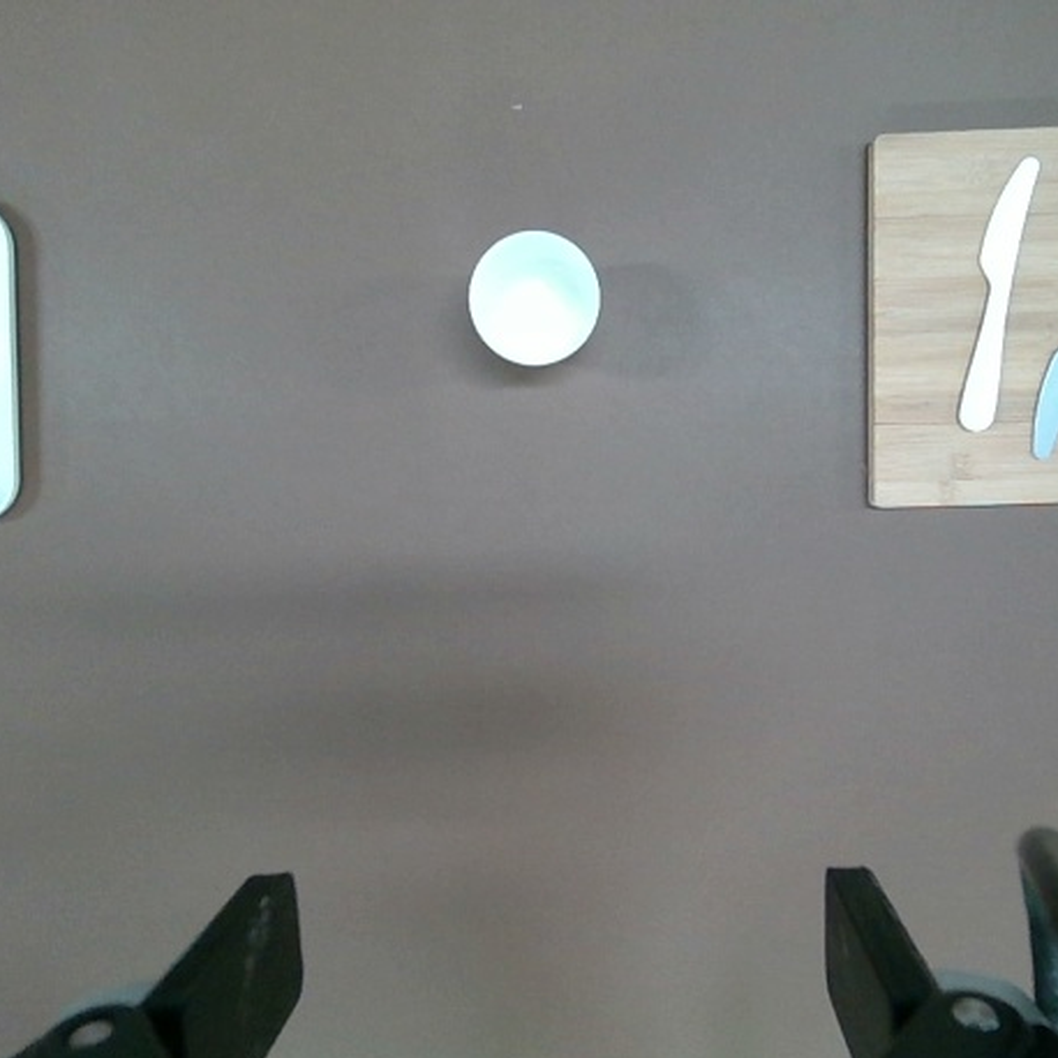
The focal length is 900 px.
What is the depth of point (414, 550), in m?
0.62
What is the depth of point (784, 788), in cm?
63.8
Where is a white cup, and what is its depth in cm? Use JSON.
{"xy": [534, 287], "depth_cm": 56.1}
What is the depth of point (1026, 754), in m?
0.63
